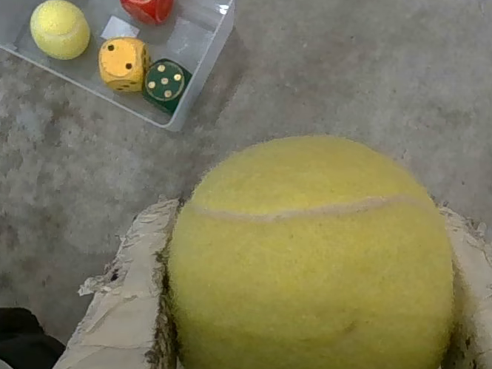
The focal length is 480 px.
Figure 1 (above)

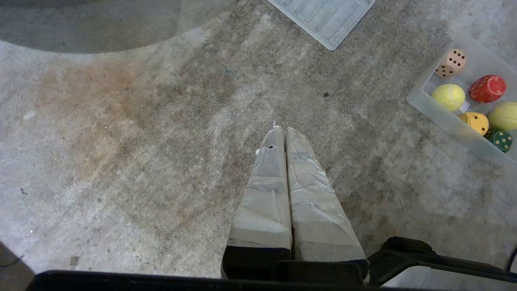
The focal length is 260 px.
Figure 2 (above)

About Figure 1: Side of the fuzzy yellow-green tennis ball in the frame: left.
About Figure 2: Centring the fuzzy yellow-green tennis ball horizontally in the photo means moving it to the left.
